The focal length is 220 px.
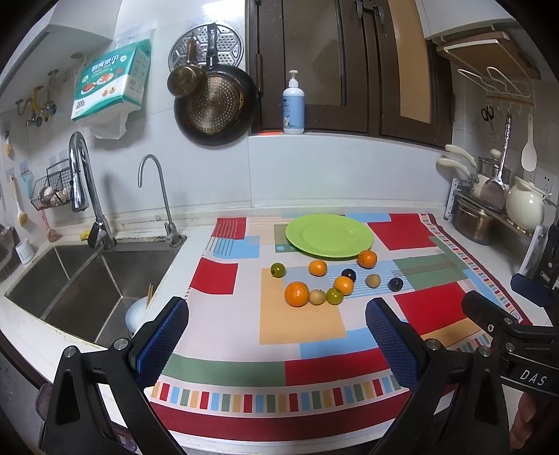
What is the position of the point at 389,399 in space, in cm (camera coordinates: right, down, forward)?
(13.9, 19.9, 18.1)

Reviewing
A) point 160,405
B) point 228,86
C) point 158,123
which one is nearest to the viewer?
point 160,405

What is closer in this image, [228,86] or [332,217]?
[228,86]

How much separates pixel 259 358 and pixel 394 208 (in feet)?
2.00

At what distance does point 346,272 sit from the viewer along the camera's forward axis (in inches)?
14.79

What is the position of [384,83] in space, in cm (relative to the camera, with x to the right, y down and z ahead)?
(34.6, -49.4, 49.3)

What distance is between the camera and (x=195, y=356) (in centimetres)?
25.1

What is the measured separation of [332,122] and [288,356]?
2.024ft

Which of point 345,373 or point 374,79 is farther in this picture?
point 374,79

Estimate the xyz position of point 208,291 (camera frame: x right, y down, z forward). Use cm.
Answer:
(-12.5, 9.8, 37.1)

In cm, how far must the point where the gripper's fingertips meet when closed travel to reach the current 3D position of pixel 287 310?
21.8

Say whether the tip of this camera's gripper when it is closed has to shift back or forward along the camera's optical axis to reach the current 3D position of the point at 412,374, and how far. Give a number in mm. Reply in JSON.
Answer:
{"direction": "back", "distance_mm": 75}

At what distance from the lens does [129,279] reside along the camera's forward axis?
57.9 centimetres

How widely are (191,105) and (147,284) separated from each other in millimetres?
540

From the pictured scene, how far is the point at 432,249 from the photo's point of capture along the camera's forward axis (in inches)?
18.52

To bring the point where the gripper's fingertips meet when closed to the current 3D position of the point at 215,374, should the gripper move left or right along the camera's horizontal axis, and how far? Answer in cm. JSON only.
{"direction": "left", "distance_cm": 8.0}

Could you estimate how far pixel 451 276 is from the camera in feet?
1.21

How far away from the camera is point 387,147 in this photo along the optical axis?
21.35 inches

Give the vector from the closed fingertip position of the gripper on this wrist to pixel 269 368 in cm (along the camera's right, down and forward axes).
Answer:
(-0.9, 13.4, 11.1)

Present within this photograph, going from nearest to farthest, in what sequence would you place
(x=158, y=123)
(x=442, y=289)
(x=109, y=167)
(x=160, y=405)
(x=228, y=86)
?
1. (x=160, y=405)
2. (x=442, y=289)
3. (x=228, y=86)
4. (x=158, y=123)
5. (x=109, y=167)

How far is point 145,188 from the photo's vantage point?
574mm

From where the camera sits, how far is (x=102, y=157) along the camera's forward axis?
50.0 cm

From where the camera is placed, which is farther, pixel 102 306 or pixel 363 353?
pixel 102 306

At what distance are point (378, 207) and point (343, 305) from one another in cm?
41.2

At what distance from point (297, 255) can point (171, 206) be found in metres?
0.42

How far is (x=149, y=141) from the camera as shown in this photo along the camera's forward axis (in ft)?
1.65

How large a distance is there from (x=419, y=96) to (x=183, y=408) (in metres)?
1.00
